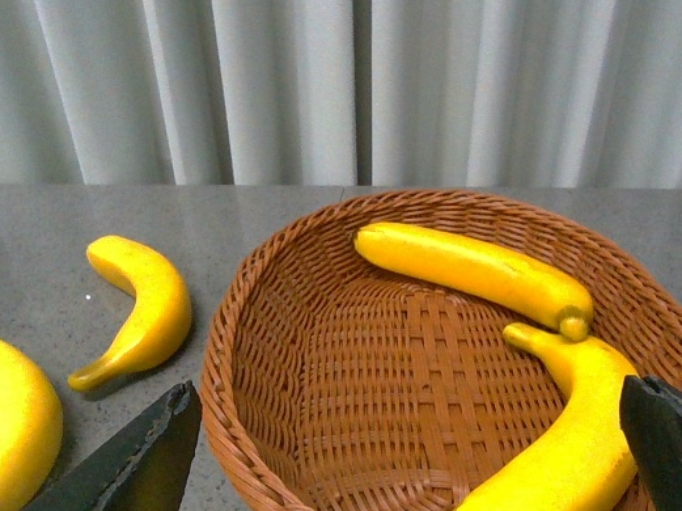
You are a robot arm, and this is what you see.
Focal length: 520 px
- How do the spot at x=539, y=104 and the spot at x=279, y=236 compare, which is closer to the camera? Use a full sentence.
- From the camera's viewpoint, the closer of the spot at x=539, y=104 and the spot at x=279, y=236 is the spot at x=279, y=236.
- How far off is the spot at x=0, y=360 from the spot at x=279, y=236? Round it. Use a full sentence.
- A string stretched from the spot at x=279, y=236 to the spot at x=0, y=360 would measure 19 cm.
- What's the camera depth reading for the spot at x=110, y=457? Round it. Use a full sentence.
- The depth of the spot at x=110, y=457 is 8 cm.
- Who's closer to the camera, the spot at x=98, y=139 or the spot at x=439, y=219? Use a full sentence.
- Of the spot at x=439, y=219 and the spot at x=98, y=139, the one nearer the lens is the spot at x=439, y=219.
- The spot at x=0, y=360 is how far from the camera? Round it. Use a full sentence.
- Along the camera's viewing axis, the spot at x=0, y=360 is 30 cm out.
